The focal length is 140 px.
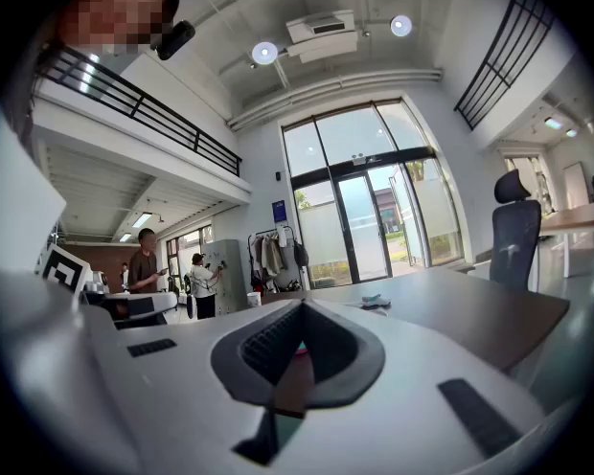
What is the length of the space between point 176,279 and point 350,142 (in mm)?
7290

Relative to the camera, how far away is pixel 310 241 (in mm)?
3060

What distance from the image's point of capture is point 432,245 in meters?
2.173

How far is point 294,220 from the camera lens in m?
2.906

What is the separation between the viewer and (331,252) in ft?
9.573

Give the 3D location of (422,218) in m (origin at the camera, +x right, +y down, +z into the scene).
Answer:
(2.437, -0.334, 2.228)

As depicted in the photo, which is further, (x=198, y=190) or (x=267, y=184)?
(x=267, y=184)

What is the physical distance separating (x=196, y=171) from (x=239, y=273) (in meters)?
2.241

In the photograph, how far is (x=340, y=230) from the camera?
112.56 inches

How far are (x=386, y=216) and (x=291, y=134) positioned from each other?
3100mm

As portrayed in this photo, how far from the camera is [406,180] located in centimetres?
234.2

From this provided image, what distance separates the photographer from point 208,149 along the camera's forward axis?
2.475 meters

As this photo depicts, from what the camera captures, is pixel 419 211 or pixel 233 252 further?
pixel 233 252

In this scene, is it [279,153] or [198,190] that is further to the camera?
[279,153]

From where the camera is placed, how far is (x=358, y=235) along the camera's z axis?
2724 mm

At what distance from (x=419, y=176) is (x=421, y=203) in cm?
58.1

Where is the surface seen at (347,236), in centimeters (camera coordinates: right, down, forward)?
(99.8, -2.4, 276.7)

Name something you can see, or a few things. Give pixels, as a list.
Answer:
- worktop (472, 311)
- office chair (515, 229)
